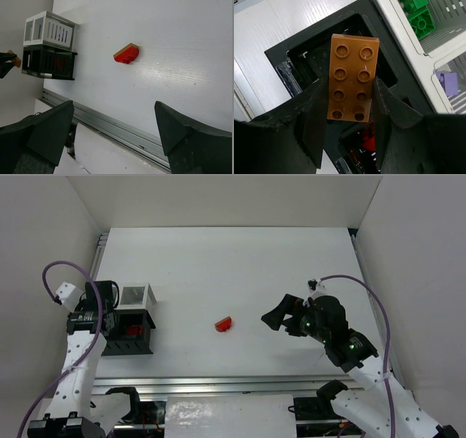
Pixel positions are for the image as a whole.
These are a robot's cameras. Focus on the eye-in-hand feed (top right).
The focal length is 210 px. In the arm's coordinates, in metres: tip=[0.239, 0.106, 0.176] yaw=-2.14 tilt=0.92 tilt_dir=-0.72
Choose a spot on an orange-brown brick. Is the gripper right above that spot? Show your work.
Orange-brown brick: pixel (351, 75)
Spot straight below the gripper: (350, 81)
Error right in the picture: about 0.000 m
Error up in the picture: about 0.006 m
Picture right, in the arm's axes = (cos(yaw), sin(yaw)) = (cos(-2.14), sin(-2.14)) = (-0.539, -0.842)
Picture up, in the arm's axes = (-sin(yaw), cos(yaw)) = (0.842, -0.539)
Move = error right * picture right + error up * picture up = 0.000 * (-0.539, -0.842) + 0.006 * (0.842, -0.539) = (0.005, -0.003) m
Target = tip + move = (0.239, 0.106) + (0.005, -0.003) = (0.244, 0.103) m
Distance to move = sqrt(0.005^2 + (-0.003)^2) = 0.006 m
Lined up (within 0.02 m)? 0.006 < 0.02, so yes
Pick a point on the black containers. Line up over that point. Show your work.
Black containers: pixel (313, 34)
Spot straight below the gripper: (350, 81)
Error right in the picture: about -0.028 m
Error up in the picture: about 0.040 m
Picture right, in the arm's axes = (cos(yaw), sin(yaw)) = (cos(-2.14), sin(-2.14)) = (-0.539, -0.842)
Picture up, in the arm's axes = (-sin(yaw), cos(yaw)) = (0.842, -0.539)
Move = error right * picture right + error up * picture up = -0.028 * (-0.539, -0.842) + 0.040 * (0.842, -0.539) = (0.049, 0.002) m
Target = tip + move = (0.239, 0.106) + (0.049, 0.002) = (0.288, 0.108) m
Distance to move = sqrt(0.049^2 + 0.002^2) = 0.049 m
Lined up already (within 0.02 m)? 0.049 >= 0.02, so no
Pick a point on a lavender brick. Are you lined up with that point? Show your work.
Lavender brick: pixel (446, 81)
Spot straight below the gripper: (350, 81)
Error right in the picture: about 0.149 m
Error up in the picture: about -0.010 m
Picture right, in the arm's axes = (cos(yaw), sin(yaw)) = (cos(-2.14), sin(-2.14)) = (-0.539, -0.842)
Picture up, in the arm's axes = (-sin(yaw), cos(yaw)) = (0.842, -0.539)
Move = error right * picture right + error up * picture up = 0.149 * (-0.539, -0.842) + (-0.010) * (0.842, -0.539) = (-0.089, -0.120) m
Target = tip + move = (0.239, 0.106) + (-0.089, -0.120) = (0.150, -0.014) m
Distance to move = sqrt((-0.089)^2 + (-0.120)^2) = 0.149 m
Lined up (within 0.02 m)? 0.149 >= 0.02, so no
